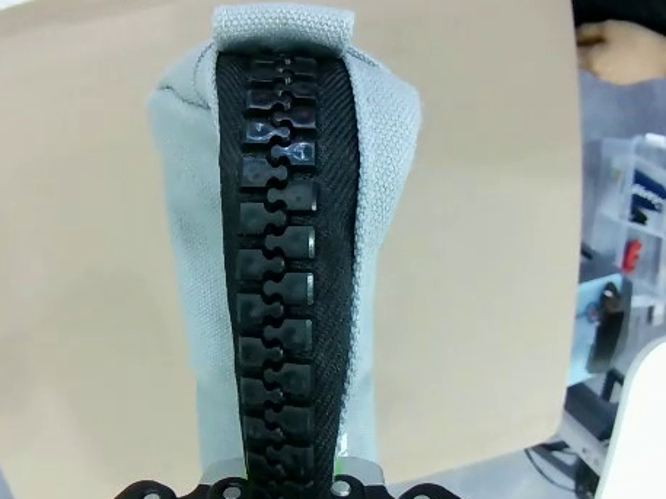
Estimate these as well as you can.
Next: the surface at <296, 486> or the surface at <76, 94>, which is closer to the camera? the surface at <296, 486>
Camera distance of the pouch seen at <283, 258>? about 8.4 cm
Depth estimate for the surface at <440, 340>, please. about 48.1 cm
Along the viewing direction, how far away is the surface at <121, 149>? about 37.5 cm
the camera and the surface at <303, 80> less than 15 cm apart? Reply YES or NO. YES
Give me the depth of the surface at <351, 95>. about 9.1 cm
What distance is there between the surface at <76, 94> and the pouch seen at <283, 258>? about 35.0 cm
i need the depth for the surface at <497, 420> about 52.5 cm
